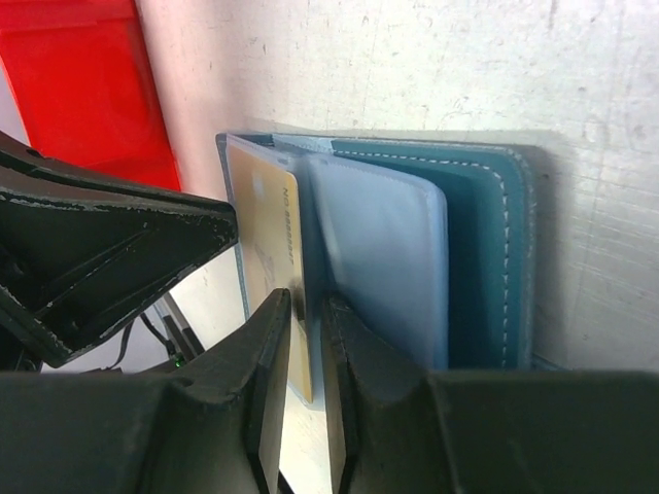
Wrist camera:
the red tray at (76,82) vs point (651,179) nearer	Point (651,179)
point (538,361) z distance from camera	9 cm
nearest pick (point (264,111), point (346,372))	Point (346,372)
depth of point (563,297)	8 cm
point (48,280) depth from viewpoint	16 cm
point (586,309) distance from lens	8 cm
